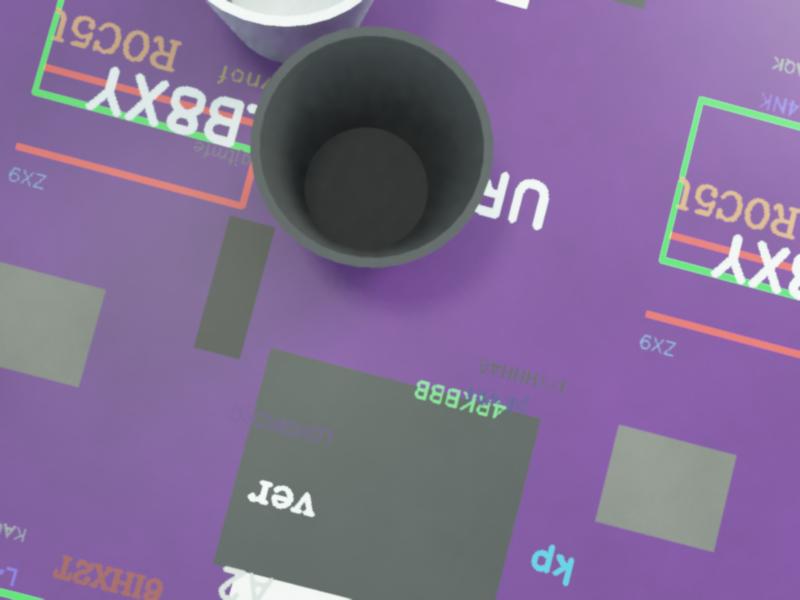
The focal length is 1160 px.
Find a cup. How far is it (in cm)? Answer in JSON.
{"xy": [371, 147], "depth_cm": 44.7}
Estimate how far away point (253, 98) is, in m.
0.450
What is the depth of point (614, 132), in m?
0.457
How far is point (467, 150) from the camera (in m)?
0.386
